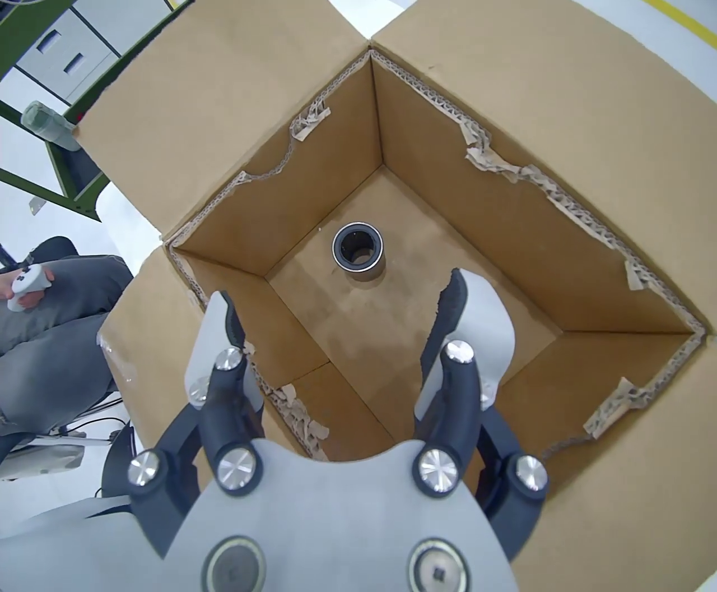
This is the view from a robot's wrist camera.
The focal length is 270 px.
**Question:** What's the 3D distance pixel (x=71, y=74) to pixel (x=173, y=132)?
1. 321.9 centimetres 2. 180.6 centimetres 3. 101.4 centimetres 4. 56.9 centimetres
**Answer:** 2.

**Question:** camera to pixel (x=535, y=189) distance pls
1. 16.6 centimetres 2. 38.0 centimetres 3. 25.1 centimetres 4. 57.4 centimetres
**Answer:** 1.

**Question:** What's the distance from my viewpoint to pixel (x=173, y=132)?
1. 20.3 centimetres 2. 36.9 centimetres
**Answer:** 1.

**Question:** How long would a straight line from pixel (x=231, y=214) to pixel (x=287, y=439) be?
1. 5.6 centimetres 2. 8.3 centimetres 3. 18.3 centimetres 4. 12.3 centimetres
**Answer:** 3.

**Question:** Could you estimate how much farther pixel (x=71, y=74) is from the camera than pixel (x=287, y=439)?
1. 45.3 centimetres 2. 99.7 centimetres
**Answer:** 2.

